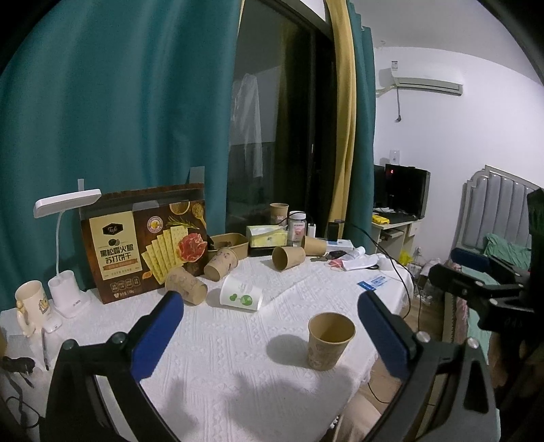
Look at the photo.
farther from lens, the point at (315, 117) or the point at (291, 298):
the point at (315, 117)
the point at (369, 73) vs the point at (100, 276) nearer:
the point at (100, 276)
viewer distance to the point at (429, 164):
1.60 metres
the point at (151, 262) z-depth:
0.46 metres
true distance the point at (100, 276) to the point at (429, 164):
2.52 metres
